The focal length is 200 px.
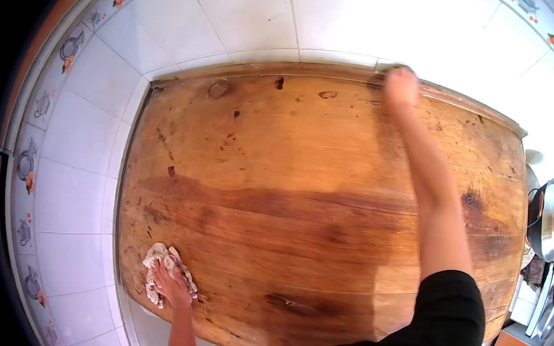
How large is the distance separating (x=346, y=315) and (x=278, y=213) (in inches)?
11.38

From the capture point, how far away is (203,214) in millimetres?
479

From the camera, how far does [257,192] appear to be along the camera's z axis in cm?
46.2

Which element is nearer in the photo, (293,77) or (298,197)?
(298,197)

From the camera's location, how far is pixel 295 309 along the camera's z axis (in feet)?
1.257

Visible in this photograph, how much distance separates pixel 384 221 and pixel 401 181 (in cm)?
10.3

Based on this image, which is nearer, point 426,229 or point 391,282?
point 426,229

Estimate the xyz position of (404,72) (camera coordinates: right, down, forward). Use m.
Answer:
(0.288, -0.248, 0.366)

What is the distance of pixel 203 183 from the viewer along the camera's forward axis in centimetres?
49.6

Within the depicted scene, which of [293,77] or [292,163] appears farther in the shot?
[293,77]

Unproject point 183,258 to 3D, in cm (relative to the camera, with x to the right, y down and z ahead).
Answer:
(-26.0, 22.0, 47.0)

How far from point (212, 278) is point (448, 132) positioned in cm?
73.0

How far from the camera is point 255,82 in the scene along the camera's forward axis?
0.529 m

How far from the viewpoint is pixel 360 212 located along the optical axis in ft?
1.326

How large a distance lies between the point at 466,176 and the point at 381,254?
32.2 cm

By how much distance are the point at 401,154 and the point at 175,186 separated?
587 mm

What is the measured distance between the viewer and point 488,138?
1.163ft

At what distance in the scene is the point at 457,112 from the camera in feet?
1.299

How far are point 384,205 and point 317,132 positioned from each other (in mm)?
228

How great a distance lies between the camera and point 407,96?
353 mm

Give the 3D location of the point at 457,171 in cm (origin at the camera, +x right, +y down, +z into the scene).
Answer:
(46.0, -1.3, 36.8)
